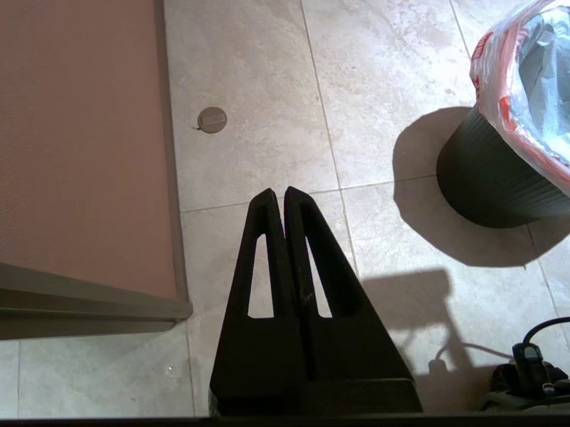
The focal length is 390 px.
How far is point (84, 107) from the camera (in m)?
0.355
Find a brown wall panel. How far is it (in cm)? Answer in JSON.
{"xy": [14, 131], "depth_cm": 24.1}
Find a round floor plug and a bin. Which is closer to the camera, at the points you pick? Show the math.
Round floor plug: pixel (212, 120), depth ≈ 78.2 cm
Bin: pixel (488, 178), depth ≈ 55.5 cm
Comparison: 55.5 < 78.2
Answer: bin
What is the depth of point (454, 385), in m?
0.611
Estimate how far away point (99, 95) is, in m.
0.399
